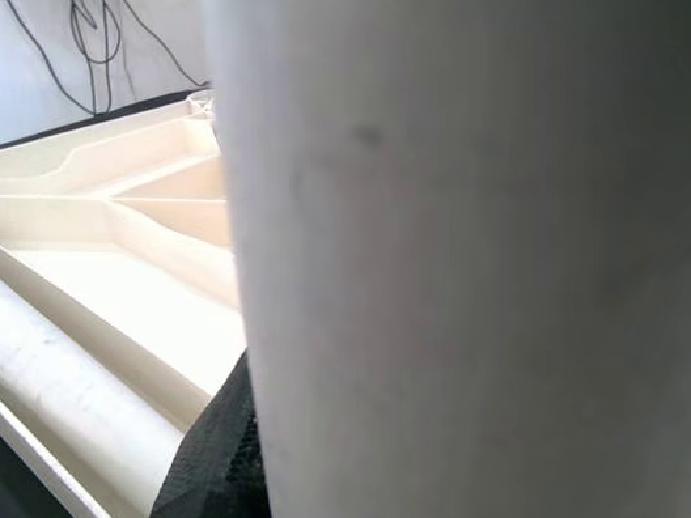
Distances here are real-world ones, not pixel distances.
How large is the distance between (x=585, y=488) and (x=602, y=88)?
4.3 centimetres

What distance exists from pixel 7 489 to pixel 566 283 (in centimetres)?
19.5

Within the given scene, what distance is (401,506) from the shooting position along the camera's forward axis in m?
0.062

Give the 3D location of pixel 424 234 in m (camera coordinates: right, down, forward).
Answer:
(0.008, -0.002, 0.051)

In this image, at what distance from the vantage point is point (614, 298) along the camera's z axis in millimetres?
49

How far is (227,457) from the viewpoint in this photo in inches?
2.51

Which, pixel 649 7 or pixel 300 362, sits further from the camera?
pixel 300 362

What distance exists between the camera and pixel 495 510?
2.36 inches

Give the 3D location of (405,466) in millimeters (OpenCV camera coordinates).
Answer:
(7, 23, 60)

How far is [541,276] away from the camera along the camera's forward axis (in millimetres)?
49

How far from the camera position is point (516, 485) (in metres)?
0.058

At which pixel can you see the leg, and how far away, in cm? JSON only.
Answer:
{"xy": [478, 264], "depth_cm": 5.0}

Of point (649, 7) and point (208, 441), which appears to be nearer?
point (649, 7)

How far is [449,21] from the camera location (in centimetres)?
4.4

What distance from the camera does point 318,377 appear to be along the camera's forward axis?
0.060m
